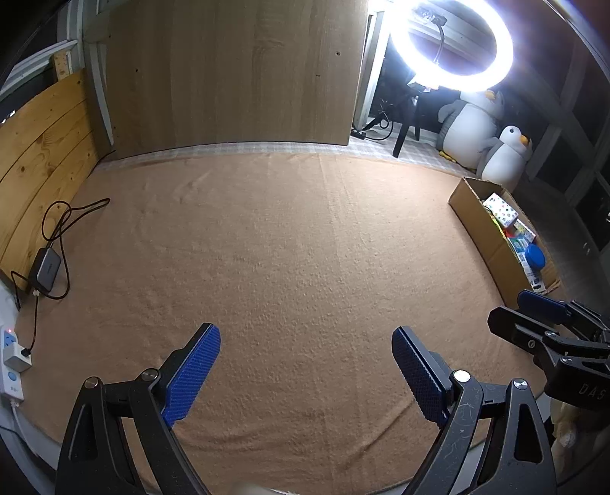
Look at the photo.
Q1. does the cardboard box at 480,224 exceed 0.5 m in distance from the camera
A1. no

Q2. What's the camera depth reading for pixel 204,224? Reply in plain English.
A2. I'd estimate 0.322 m.

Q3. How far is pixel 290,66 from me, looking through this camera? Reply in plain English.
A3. It's 0.360 m away.

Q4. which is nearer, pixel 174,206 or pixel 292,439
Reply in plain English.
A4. Pixel 292,439 is in front.

